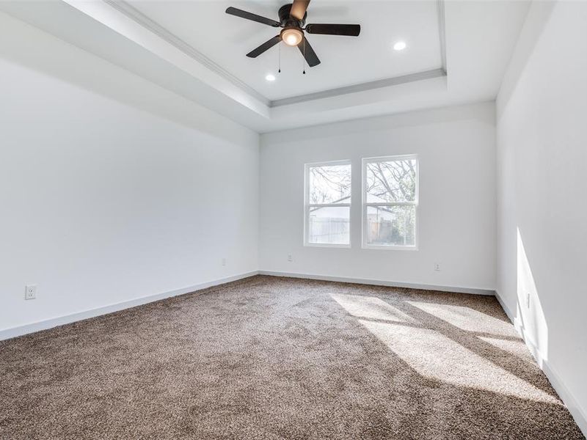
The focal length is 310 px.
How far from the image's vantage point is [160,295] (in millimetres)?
3842

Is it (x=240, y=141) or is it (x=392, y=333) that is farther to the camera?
(x=240, y=141)

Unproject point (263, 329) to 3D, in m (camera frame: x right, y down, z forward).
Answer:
(-0.26, 0.99, 2.78)

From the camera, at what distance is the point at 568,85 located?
1.58 meters

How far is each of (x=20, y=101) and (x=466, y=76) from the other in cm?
433

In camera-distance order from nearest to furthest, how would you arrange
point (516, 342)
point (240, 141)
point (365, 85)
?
point (516, 342)
point (365, 85)
point (240, 141)

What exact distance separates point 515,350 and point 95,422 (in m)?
2.76

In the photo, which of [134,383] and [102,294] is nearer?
[134,383]

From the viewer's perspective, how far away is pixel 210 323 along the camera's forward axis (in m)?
2.97

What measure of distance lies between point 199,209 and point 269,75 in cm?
205

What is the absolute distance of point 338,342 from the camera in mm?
2465

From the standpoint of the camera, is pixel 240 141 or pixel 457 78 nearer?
pixel 457 78

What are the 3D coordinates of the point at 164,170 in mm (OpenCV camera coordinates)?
(-1610, -623, 3935)

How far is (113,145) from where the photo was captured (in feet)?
11.0

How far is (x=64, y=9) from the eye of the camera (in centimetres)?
249

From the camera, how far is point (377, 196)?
4.83 metres

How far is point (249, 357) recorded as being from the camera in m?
2.21

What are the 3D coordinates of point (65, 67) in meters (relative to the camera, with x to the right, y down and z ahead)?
(-2.11, -1.42, 2.95)

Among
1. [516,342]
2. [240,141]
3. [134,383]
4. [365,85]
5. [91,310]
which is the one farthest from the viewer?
[240,141]

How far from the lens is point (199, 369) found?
2031 mm

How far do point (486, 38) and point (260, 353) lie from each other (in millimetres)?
3291

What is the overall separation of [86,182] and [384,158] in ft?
12.7

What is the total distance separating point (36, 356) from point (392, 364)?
251cm
